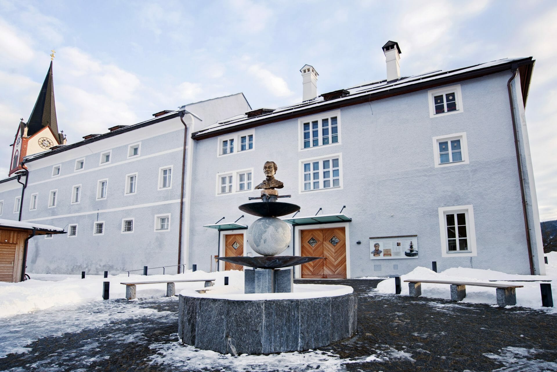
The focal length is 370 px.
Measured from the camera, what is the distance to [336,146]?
17.0m

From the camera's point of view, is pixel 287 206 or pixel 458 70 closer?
pixel 287 206

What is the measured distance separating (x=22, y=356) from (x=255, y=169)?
14947 mm

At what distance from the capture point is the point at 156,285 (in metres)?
11.9

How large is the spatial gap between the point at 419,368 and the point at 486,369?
2.13 ft

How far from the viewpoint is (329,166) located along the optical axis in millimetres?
17109

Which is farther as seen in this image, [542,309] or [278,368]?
[542,309]

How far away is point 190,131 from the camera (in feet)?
70.3

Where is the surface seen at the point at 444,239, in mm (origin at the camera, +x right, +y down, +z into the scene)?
(6224, 2002, 13945)

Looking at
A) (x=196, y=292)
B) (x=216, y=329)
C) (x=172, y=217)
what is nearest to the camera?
(x=216, y=329)

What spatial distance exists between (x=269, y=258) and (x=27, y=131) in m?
42.6

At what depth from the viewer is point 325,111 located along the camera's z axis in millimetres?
17719

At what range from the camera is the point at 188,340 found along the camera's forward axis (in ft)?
15.7

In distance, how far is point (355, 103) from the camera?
55.5 feet

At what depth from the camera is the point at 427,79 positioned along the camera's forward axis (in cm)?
1528

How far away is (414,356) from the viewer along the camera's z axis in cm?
414

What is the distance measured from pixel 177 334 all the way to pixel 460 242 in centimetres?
1181

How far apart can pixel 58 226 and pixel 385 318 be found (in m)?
26.9

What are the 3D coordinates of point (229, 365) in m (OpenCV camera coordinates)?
(-0.53, 1.91, 3.95)

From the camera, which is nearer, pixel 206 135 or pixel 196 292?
pixel 196 292

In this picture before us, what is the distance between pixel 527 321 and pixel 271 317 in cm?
432

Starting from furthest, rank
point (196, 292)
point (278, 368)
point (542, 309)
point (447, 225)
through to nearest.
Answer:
point (447, 225), point (542, 309), point (196, 292), point (278, 368)

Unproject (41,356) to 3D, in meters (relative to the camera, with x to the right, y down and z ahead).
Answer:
(-2.79, 2.01, 4.37)
